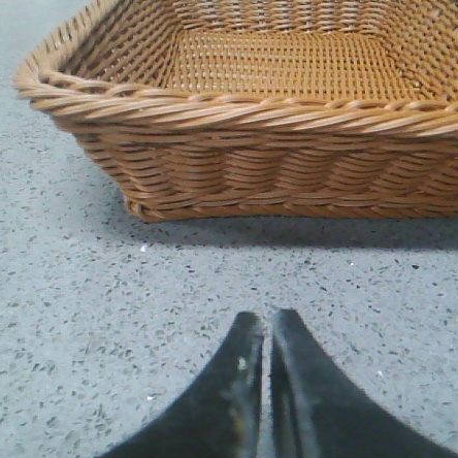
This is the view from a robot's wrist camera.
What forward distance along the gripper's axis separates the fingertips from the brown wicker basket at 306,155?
3.6in
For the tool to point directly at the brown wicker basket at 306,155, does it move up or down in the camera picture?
Up
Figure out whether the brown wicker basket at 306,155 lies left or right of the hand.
Right
